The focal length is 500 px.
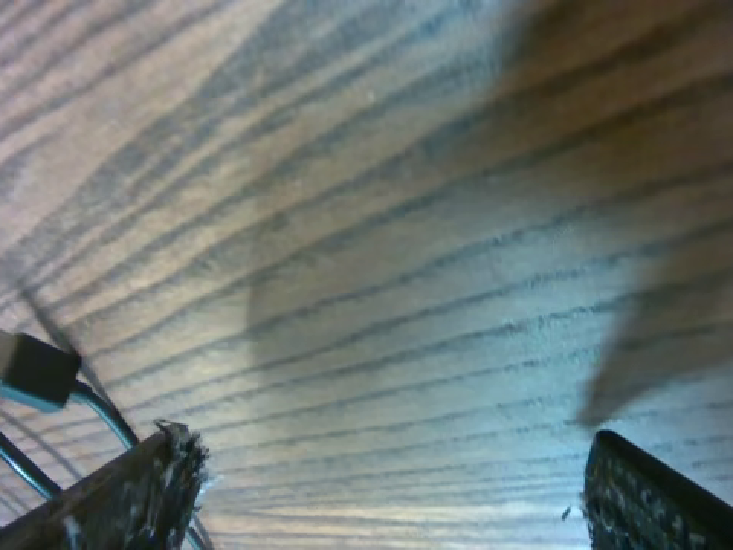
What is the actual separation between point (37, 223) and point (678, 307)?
0.14m

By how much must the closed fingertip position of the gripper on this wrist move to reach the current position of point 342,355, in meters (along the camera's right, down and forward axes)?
(-0.011, -0.016, 0.017)

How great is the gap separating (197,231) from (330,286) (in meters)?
0.03

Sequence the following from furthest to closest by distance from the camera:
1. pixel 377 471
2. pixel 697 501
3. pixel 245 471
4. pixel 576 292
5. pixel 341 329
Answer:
pixel 245 471
pixel 377 471
pixel 341 329
pixel 576 292
pixel 697 501

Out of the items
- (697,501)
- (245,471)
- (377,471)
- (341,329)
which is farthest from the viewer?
(245,471)

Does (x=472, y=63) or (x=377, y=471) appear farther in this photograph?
(x=377, y=471)

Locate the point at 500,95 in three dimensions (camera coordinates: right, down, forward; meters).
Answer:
(0.020, -0.027, 0.072)

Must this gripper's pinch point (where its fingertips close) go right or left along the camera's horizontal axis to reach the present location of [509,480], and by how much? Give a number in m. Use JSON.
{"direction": "right", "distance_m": 0.028}

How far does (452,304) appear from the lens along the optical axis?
0.313 feet

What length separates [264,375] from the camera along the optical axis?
4.88 inches

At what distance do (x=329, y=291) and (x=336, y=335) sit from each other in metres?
0.01

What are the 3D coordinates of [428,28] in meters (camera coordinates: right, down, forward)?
(0.009, -0.036, 0.071)

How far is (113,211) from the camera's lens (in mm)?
111

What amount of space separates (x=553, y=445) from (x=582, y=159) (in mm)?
65

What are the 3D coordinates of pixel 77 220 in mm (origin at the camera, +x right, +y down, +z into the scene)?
(-65, -12, 116)

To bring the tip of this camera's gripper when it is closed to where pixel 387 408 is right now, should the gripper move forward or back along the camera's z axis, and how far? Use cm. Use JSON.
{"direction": "forward", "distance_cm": 2.2}

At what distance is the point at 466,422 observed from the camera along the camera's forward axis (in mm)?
111

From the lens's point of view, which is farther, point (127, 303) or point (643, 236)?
point (127, 303)

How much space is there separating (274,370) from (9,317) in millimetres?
82

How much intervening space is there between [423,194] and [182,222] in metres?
0.05

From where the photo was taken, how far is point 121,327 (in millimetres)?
132

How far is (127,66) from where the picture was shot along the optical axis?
0.09 meters

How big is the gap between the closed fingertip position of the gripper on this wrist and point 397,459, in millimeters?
33

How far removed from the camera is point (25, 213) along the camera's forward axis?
12.0 centimetres

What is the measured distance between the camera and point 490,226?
84 millimetres

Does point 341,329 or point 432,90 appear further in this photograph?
point 341,329

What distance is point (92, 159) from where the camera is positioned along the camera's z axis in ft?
0.34
